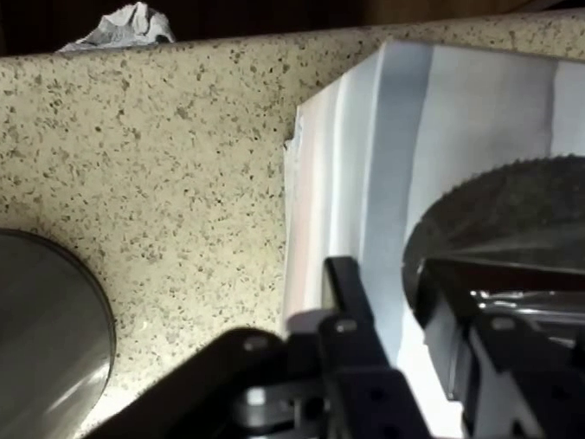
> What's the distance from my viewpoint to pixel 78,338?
14.6 inches
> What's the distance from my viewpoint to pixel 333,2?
49.3 inches
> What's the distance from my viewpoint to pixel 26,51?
47.8 inches
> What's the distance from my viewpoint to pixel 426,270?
6.5 inches
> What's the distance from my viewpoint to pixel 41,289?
14.2 inches
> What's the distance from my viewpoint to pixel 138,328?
17.2 inches
